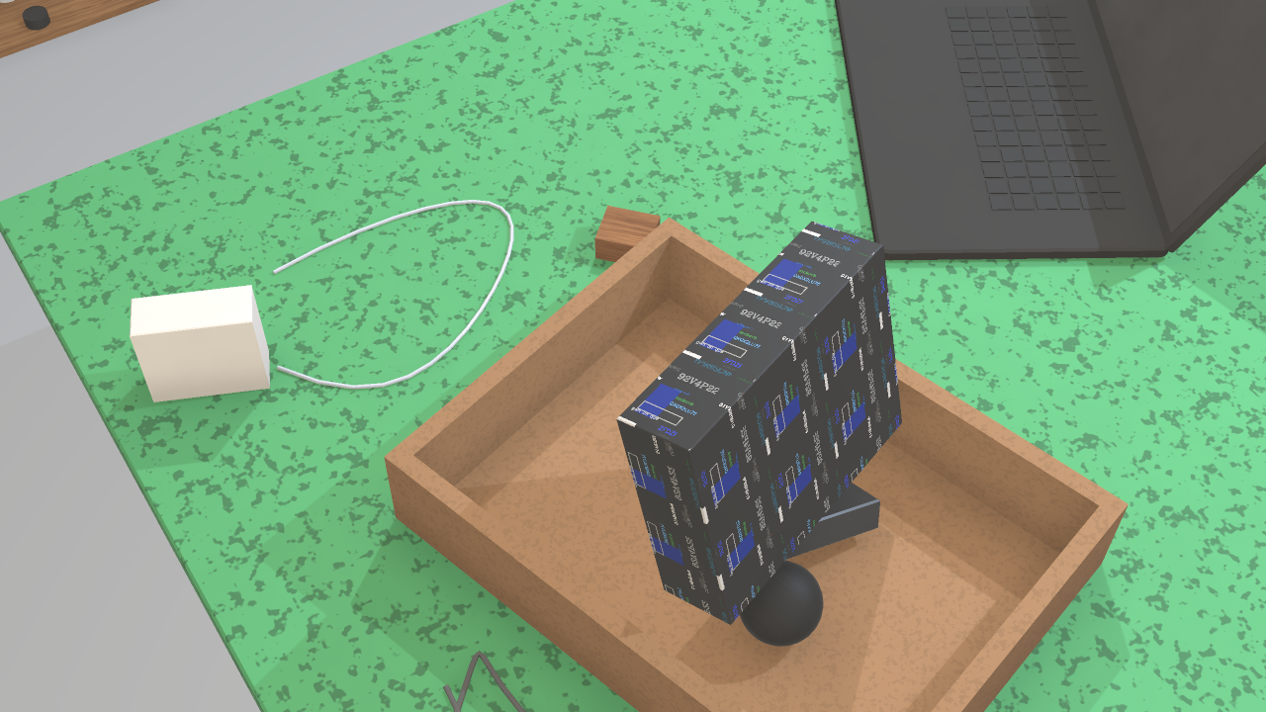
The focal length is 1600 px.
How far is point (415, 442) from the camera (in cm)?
108.9
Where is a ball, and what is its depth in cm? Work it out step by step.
Pixel: (785, 607)
Endpoints: (761, 641), (814, 577)
Size in the image = sqrt((814 - 761)^2 + (641 - 577)^2) = 83 px
Actual size: about 5.4 cm
Depth = focal length * actual size / size in the image = 1600 * 5.4 / 83 = 104.1 cm
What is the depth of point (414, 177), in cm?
135.6
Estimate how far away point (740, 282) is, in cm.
118.8
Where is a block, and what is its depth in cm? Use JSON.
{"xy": [622, 231], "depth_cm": 128.6}
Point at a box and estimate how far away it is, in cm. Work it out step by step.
Pixel: (200, 343)
Endpoints: (135, 351), (264, 335)
Size in the image = sqrt((264 - 135)^2 + (351 - 335)^2) = 130 px
Actual size: about 9.2 cm
Depth = focal length * actual size / size in the image = 1600 * 9.2 / 130 = 113.2 cm
